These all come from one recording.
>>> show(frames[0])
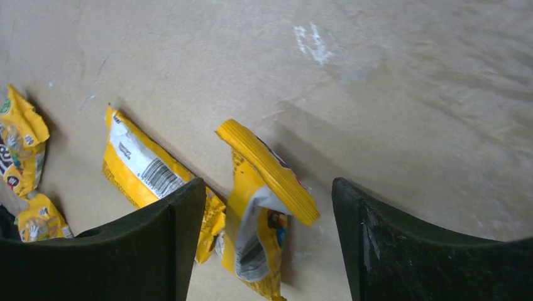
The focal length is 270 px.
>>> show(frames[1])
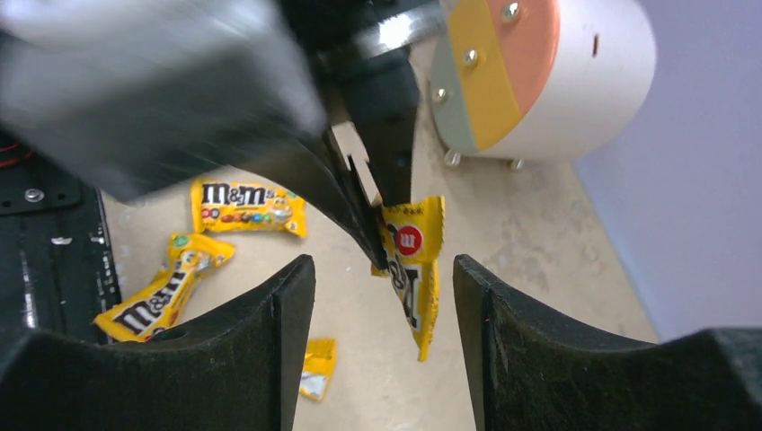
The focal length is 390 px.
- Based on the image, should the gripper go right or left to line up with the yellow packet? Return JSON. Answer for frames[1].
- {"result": "left"}
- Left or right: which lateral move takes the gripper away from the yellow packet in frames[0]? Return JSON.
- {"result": "right"}
